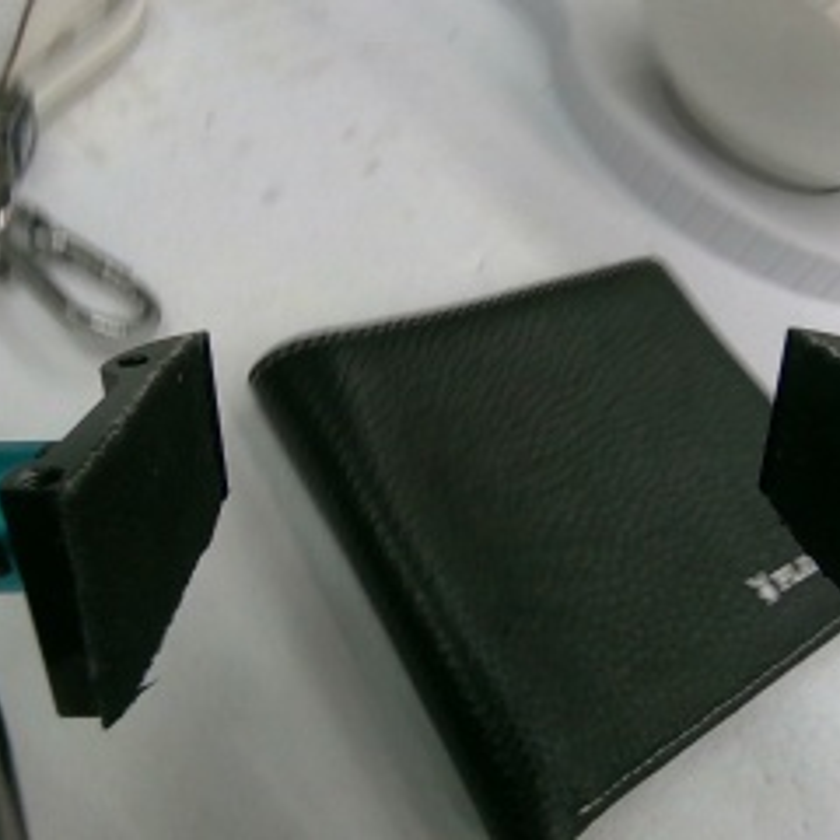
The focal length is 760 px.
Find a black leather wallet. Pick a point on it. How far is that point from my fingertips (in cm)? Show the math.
Where the fingertips would meet: pixel (493, 463), depth ≈ 11.2 cm
Black leather wallet: pixel (523, 428), depth ≈ 15.2 cm
Ahead = object depth - fingertip depth = 15.2 - 11.2 = 4.0 cm
Right of the fingertips ≈ 0.9 cm
Down from the fingertips ≈ -0.5 cm
Distance = √(ahead² + right² + down²) = √(4.0² + 0.9² + (-0.5)²) = 4.1 cm
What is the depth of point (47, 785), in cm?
10.8
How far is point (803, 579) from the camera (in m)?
0.15
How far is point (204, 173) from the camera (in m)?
0.19
